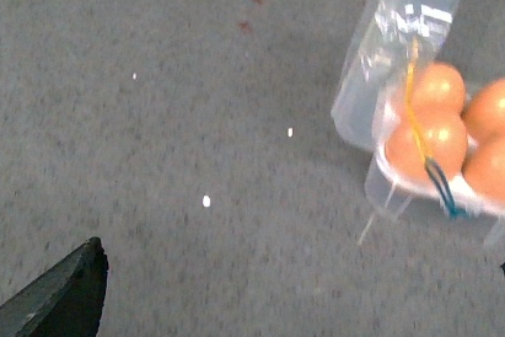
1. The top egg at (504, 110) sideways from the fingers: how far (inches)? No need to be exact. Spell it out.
five inches right
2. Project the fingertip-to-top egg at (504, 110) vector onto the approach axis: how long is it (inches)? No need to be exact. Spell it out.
seven inches
